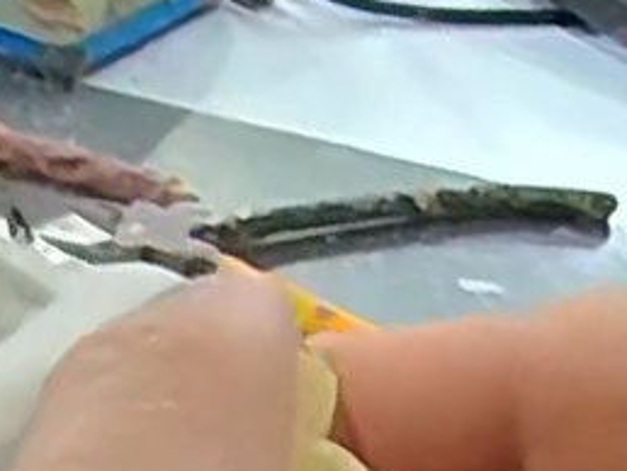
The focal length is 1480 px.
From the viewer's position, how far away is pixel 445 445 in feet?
0.537

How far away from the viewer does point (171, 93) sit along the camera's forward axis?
1.591ft

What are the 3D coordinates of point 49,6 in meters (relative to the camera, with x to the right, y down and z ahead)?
(-0.084, -0.073, 0.466)

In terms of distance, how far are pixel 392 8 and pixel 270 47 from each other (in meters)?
0.052

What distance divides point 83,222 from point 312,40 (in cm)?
15.2

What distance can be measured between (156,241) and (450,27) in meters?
0.186

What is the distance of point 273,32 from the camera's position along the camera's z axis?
0.523m

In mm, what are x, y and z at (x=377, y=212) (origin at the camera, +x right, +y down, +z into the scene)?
(18, -6, 407)

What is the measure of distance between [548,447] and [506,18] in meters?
0.390

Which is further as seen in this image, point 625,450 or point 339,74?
point 339,74

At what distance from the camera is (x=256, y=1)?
1.753 ft

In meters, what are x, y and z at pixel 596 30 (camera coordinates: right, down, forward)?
(0.097, -0.070, 0.508)

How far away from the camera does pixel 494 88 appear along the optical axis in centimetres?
49.7

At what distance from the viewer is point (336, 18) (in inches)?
21.03

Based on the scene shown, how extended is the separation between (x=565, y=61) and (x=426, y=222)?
4.72 inches

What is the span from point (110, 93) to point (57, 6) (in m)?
0.034

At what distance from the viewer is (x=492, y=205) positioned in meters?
0.413

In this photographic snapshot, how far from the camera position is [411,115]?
1.576 feet

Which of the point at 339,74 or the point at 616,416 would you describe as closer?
the point at 616,416

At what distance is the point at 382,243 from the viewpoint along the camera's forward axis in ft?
1.328

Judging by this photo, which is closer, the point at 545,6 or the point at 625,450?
the point at 625,450
